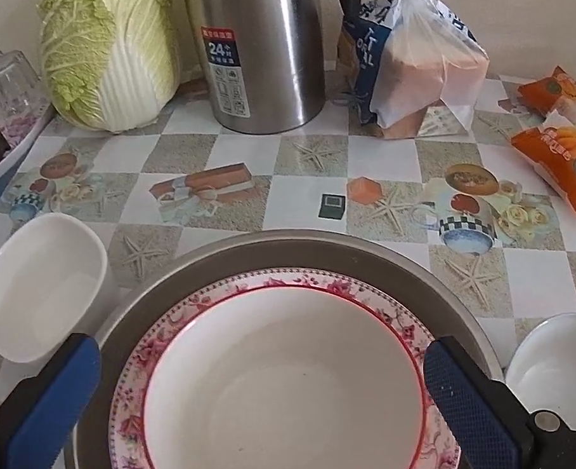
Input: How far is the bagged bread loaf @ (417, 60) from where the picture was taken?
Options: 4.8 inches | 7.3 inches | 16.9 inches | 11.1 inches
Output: 11.1 inches
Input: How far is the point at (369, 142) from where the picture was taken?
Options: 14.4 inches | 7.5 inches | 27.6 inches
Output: 14.4 inches
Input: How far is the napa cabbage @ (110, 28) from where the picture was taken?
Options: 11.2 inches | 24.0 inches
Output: 11.2 inches
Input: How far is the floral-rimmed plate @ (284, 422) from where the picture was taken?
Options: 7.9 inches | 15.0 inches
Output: 7.9 inches
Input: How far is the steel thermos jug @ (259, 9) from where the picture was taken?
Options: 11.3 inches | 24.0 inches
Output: 11.3 inches
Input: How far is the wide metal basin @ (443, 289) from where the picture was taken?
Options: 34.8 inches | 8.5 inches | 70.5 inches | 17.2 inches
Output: 8.5 inches
